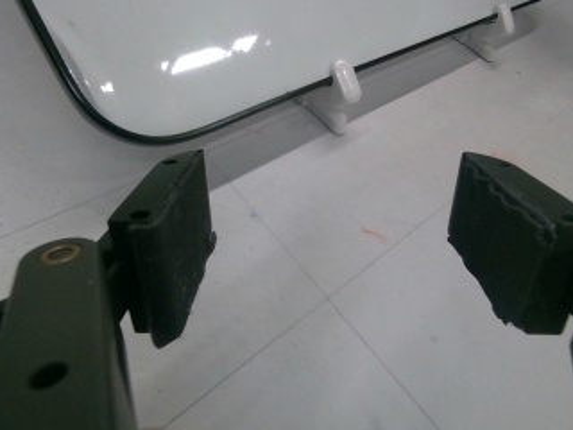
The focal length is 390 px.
Guess how far the surface at (43,223) is from the lens. I need it in m.
approx. 0.156 meters

Depth estimate for the surface at (285,153), please. I need it in m.
approx. 0.200 meters

How far away does the surface at (391,343) sit from the point where this was shot? I need it in m.
approx. 0.154 meters

please estimate depth for the surface at (196,104)
I need it in m.
approx. 0.156 meters

